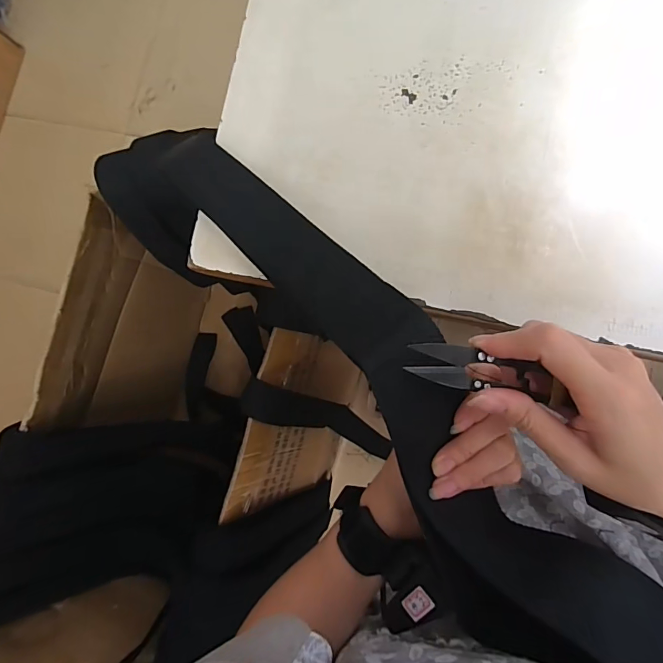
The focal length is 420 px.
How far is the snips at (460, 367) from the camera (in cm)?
21.9
